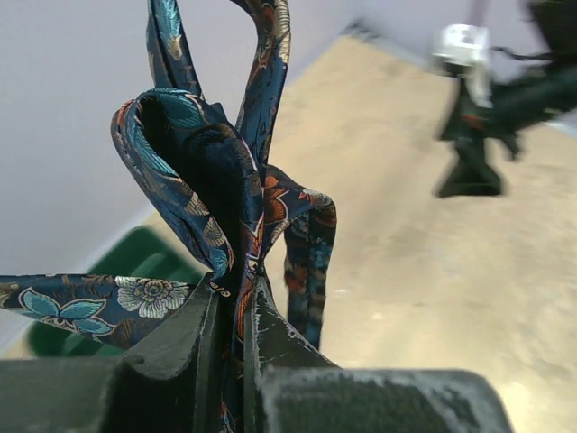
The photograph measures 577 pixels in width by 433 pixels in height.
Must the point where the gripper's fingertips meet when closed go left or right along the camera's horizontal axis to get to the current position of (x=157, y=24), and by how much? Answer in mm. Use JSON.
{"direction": "left", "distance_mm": 24}

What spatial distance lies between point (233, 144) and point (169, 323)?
0.055 m

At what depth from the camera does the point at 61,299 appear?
0.129 m

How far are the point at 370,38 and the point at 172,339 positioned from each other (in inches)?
36.23

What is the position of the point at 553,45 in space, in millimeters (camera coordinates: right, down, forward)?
(232, -151, 361)

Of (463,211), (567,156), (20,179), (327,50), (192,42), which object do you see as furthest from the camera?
(327,50)

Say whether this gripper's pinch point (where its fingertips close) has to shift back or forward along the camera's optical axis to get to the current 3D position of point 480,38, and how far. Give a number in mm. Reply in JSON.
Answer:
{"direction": "forward", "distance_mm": 238}

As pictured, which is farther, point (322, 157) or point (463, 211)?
point (322, 157)

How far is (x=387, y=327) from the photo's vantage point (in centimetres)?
58.3

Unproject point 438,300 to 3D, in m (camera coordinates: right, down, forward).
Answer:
(0.223, 0.126, 0.600)

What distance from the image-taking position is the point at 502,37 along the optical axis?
741 millimetres

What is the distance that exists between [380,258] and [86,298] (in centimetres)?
55.1

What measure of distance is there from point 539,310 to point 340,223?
1.026ft

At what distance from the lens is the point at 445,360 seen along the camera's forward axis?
56.1 cm

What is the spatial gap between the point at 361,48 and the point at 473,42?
0.517 metres

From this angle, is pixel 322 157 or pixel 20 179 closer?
pixel 20 179

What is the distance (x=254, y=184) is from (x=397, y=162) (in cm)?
64.0

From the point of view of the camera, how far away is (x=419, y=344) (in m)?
0.572

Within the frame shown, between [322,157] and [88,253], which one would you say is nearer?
[88,253]

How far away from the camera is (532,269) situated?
0.619 metres

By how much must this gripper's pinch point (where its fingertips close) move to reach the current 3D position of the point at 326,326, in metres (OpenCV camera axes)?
(0.076, 0.138, 0.439)

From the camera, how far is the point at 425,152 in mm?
726

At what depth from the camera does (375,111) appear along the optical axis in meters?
0.774

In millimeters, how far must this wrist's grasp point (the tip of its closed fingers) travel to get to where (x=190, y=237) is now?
35

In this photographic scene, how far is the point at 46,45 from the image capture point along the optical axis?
0.387m

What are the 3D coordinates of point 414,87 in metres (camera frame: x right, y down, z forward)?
(0.249, -0.257, 0.799)

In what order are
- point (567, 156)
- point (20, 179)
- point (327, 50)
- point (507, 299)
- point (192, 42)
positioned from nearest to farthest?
point (20, 179)
point (192, 42)
point (507, 299)
point (567, 156)
point (327, 50)
